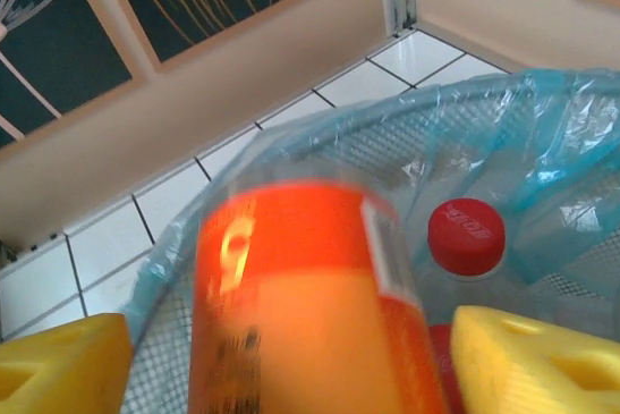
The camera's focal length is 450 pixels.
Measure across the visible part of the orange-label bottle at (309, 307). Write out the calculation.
True span ≈ 4.9 cm
Opposite edges: (195, 307), (418, 307)
Apparent span = 418 - 195 = 223 px
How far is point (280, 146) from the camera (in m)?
0.186
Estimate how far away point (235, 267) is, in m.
0.099
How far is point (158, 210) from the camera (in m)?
0.584
